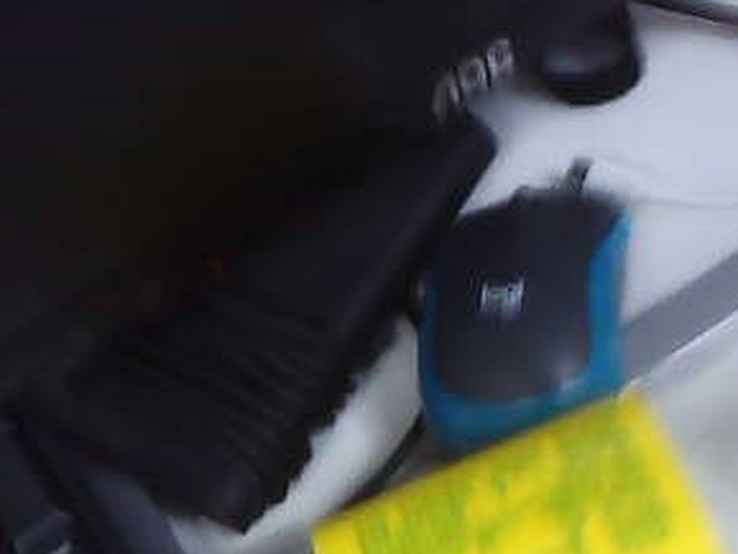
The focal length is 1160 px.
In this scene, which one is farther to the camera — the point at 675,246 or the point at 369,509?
the point at 675,246

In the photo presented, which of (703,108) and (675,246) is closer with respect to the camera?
(675,246)

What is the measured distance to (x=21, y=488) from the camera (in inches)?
12.52

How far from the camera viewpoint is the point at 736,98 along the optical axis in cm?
36.7

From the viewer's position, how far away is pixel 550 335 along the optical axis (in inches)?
11.26

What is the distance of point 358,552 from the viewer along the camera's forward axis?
25.2 cm

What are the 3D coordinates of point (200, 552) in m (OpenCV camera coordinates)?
(-0.046, 0.076, 0.317)

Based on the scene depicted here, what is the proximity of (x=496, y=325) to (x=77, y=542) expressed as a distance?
0.12 m

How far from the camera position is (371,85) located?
10.20 inches

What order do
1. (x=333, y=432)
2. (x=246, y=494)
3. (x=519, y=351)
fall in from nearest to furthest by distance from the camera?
1. (x=519, y=351)
2. (x=246, y=494)
3. (x=333, y=432)

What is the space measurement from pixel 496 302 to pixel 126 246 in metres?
0.09

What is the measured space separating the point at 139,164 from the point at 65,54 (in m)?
0.03

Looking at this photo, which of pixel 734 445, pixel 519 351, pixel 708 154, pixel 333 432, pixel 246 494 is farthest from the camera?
pixel 708 154

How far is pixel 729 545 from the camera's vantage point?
238mm

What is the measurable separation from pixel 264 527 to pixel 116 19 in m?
0.15

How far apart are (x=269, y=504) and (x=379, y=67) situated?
12.8 cm

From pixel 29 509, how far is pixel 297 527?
0.231ft

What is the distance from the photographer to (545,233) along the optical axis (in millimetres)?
310

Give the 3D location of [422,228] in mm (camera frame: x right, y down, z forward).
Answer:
(16, -14, 340)

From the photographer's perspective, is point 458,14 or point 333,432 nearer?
point 458,14

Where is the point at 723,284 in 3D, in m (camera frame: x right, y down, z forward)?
(0.101, 0.002, 0.325)

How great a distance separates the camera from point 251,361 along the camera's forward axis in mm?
316

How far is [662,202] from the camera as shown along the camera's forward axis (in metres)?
0.35
